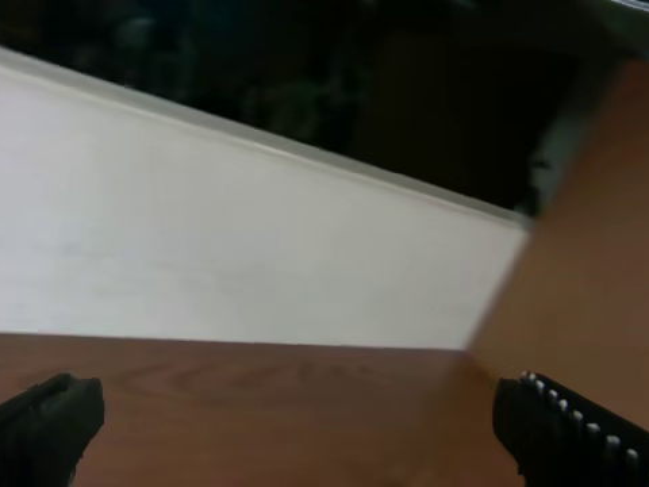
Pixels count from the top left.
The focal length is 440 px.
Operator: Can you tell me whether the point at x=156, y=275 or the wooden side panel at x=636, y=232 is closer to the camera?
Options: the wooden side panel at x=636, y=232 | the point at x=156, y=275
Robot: the point at x=156, y=275
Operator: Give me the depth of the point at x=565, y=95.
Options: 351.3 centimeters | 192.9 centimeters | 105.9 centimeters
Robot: 105.9 centimeters
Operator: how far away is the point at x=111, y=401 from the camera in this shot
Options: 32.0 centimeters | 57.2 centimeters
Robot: 57.2 centimeters
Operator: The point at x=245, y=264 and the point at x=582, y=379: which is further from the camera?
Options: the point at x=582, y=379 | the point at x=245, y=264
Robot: the point at x=582, y=379
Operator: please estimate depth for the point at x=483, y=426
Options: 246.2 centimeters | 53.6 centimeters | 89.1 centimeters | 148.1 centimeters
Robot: 89.1 centimeters
